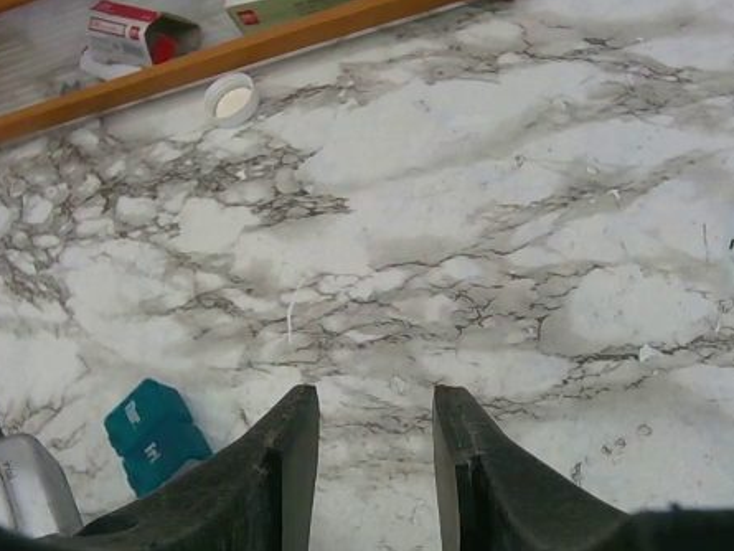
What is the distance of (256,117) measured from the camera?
1.518 ft

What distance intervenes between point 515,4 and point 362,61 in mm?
107

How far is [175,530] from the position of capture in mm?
69

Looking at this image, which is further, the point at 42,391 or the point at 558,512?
the point at 42,391

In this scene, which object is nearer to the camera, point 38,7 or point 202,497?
point 202,497

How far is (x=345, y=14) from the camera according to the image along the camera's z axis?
435mm

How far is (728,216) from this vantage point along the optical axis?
31.2 centimetres

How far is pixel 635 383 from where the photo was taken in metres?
0.292

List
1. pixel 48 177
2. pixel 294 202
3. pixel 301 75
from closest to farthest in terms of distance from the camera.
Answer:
pixel 294 202
pixel 301 75
pixel 48 177

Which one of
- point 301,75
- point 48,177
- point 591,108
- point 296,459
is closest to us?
point 296,459

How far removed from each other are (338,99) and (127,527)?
0.397 meters

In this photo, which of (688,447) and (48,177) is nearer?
(688,447)

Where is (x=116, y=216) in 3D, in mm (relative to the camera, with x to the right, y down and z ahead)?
(-175, -40, 468)

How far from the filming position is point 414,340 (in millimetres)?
342

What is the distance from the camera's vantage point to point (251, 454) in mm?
100

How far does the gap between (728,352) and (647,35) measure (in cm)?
19.9

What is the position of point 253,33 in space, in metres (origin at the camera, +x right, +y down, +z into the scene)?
(-0.081, -0.173, 0.483)

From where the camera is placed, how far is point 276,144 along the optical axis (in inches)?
17.49

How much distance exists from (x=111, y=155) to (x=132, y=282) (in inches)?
4.77

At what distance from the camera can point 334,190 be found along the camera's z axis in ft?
1.341

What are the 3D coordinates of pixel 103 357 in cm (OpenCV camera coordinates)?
(-16.5, 5.2, 41.4)

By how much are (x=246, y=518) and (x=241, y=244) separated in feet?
1.140

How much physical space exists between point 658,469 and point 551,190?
0.157 metres
